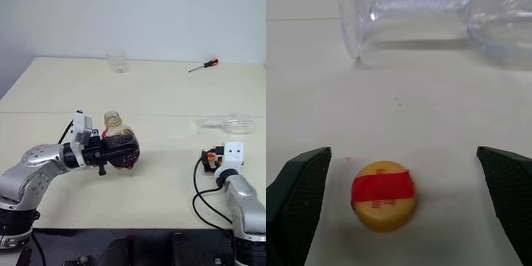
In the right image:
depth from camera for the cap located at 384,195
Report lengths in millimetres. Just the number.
89

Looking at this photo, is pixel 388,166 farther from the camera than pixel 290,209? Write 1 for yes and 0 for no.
1

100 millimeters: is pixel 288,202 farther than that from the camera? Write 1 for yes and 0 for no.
0

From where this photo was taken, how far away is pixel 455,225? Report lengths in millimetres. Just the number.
92

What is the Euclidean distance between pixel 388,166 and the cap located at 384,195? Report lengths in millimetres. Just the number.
13

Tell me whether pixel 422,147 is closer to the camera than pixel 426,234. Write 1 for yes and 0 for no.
0

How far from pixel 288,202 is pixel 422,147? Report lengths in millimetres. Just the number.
70

